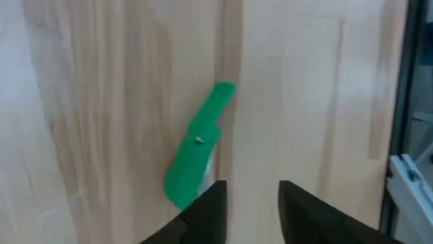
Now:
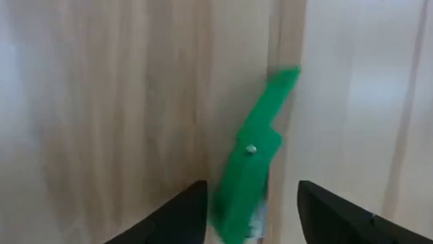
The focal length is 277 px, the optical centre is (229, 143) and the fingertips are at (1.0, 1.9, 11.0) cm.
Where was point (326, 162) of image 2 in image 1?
[266, 149]
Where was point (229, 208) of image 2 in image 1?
[181, 181]
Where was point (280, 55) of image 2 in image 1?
[223, 72]
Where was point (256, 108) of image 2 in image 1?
[202, 110]
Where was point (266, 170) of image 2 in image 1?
[210, 155]
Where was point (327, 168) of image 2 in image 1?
[267, 153]
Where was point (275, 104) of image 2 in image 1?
[218, 107]
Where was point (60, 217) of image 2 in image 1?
[67, 189]
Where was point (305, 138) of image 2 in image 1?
[247, 131]
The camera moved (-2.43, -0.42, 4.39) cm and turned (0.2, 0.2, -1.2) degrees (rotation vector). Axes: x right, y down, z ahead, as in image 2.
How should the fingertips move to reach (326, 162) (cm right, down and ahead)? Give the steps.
In image 1: (266, 149)
Lens distortion: small
Corrected for the turn = (266, 149) rotated by (-0.2, -0.2, 1.2) degrees = (265, 151)
Disparity in x = 265 - 326 = -61 px
Pixels from centre = 265 - 229 = 36 px
Depth = (focal length · move right - pixels from centre · move ahead) / disparity = (277 · (-2.43) - 36 · 4.39) / (-61) = (-673.11 - 158.04) / (-61) = -831.15 / (-61) = 13.6 cm
Right of the camera = (x - centre x) · depth / focal length = (326 - 229) · 13.6 / 277 = 4.8 cm
Down from the camera = (y - centre y) · depth / focal length = (162 - 143) · 13.6 / 277 = 0.9 cm
From the fingertips = (right, down, depth) - fingertips = (4.8, 0.9, 13.6) - (1.0, 1.9, 11.0) = (3.8, -1.0, 2.6) cm
Would the fingertips close on that exact spot? no
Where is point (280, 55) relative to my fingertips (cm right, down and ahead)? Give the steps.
In image 1: (223, 72)
Lens distortion: small
Corrected for the turn = (223, 72) rotated by (-0.2, -0.2, 1.2) degrees = (224, 73)
Disparity in x = 224 - 280 = -56 px
Pixels from centre = 224 - 229 = -5 px
Depth = (focal length · move right - pixels from centre · move ahead) / disparity = (277 · (-2.43) - (-5) · 4.39) / (-56) = (-673.11 - (-21.95)) / (-56) = -651.16 / (-56) = 11.6 cm
Right of the camera = (x - centre x) · depth / focal length = (280 - 229) · 11.6 / 277 = 2.1 cm
Down from the camera = (y - centre y) · depth / focal length = (55 - 143) · 11.6 / 277 = -3.7 cm
From the fingertips = (right, down, depth) - fingertips = (2.1, -3.7, 11.6) - (1.0, 1.9, 11.0) = (1.1, -5.6, 0.6) cm
Would the fingertips close on that exact spot? no
